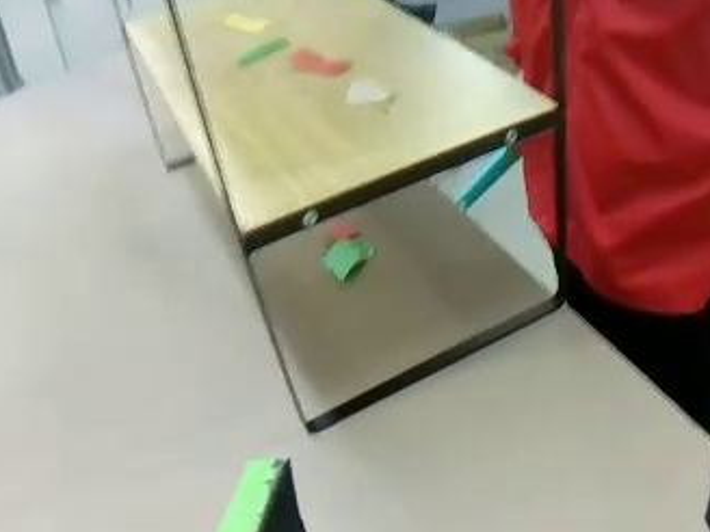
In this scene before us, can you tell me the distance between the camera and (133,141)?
86.7 centimetres

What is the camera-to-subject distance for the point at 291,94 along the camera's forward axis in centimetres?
52.1

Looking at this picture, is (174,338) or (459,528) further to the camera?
(174,338)

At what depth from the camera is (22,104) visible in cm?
102.5

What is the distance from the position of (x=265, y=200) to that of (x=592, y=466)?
0.812 feet

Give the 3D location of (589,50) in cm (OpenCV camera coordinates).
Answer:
(18.1, -16.9, 57.3)

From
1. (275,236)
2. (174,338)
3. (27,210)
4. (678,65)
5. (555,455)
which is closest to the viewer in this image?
(275,236)

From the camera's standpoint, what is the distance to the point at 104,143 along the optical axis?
2.878ft

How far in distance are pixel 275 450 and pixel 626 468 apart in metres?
0.222

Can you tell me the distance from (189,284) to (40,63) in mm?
3217

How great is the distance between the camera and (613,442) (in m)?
0.455

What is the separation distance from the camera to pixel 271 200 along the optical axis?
0.424 m

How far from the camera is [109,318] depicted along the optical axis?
0.630 meters

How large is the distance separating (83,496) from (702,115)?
1.713 feet

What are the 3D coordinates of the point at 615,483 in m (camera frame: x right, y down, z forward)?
(0.151, 0.130, 0.431)

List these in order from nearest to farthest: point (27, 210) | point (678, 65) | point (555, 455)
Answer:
point (555, 455)
point (678, 65)
point (27, 210)

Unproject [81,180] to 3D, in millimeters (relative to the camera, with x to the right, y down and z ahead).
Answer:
(-303, -91, 820)

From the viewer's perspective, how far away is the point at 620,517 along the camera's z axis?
1.356 ft

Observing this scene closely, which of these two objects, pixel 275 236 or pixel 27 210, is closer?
pixel 275 236

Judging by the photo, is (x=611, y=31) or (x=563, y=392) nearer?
(x=563, y=392)

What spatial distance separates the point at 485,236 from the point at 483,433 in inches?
8.05

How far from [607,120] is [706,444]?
27.3 centimetres

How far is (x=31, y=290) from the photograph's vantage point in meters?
0.681
